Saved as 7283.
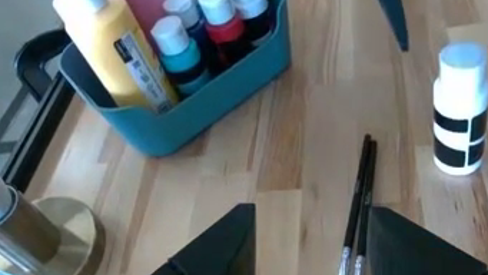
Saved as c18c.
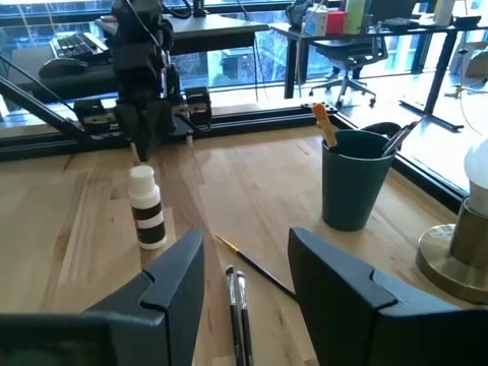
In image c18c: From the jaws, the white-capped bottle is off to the left as seen in the photo.
